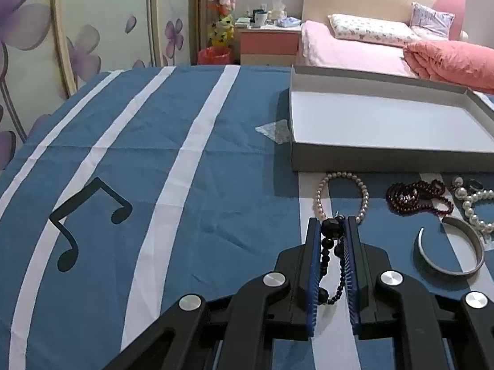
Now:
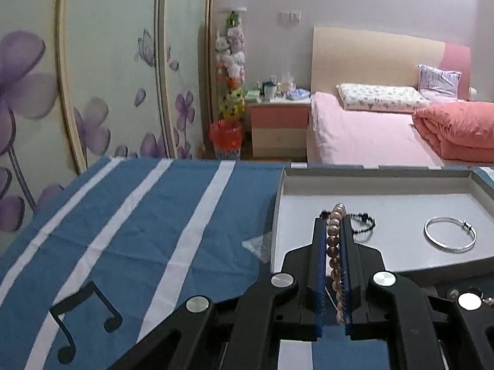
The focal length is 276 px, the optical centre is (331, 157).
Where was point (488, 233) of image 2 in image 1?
[482, 142]
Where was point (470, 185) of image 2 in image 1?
[465, 101]
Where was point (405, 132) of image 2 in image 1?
[395, 64]
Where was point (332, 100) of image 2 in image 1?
[323, 29]
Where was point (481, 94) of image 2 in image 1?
[472, 38]
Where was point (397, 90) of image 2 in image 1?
[388, 24]
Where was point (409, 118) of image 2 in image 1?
[400, 51]
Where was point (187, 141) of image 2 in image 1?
hidden
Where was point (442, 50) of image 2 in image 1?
out of view
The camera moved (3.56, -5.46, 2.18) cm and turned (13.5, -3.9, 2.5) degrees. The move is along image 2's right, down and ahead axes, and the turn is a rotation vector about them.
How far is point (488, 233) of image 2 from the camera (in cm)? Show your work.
Same point in image 1: (482, 142)
Lens distortion: too large to triangulate
Depth ≈ 32.7 cm
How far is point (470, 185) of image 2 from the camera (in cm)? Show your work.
Same point in image 1: (465, 101)
Lens distortion: too large to triangulate
Depth ≈ 43.0 cm
